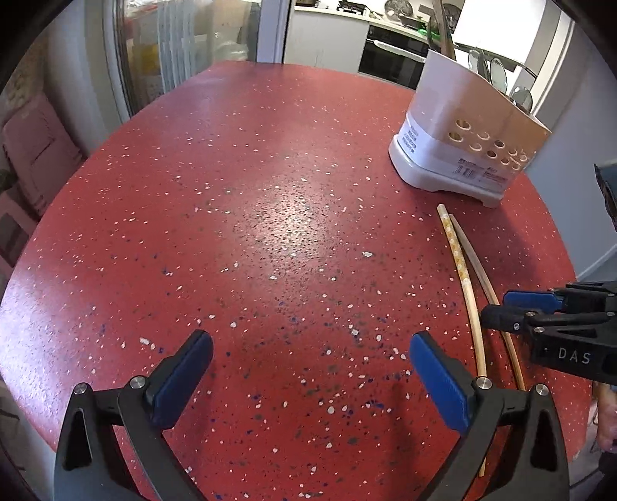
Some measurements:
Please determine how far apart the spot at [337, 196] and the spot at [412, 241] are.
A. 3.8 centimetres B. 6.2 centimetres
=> B
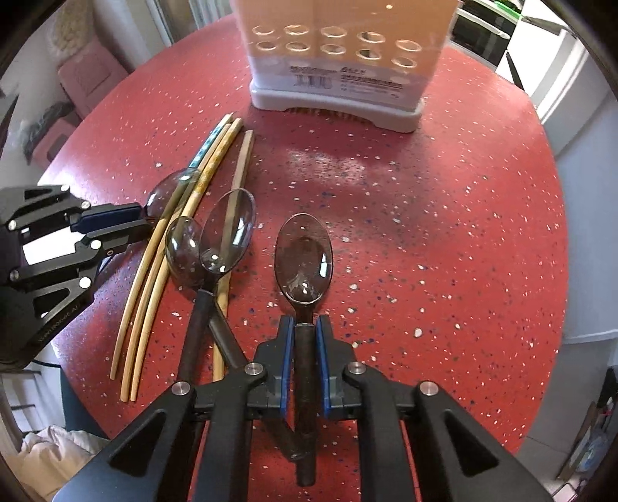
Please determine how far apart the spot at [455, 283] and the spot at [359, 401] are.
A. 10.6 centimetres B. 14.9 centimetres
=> A
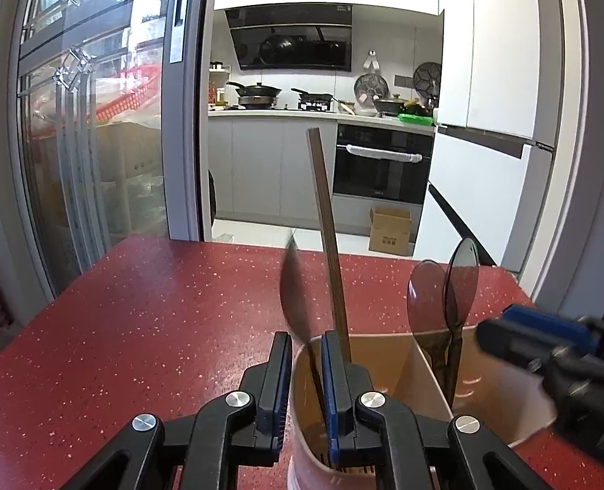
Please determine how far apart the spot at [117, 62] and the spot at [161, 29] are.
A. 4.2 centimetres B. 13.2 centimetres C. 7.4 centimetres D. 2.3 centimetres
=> B
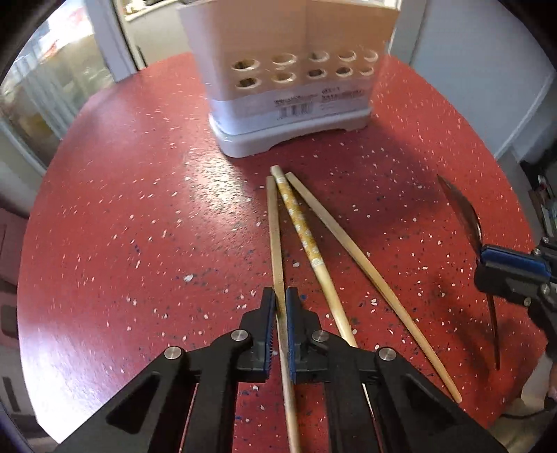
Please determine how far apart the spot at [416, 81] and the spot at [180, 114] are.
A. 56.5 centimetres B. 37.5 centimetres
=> B
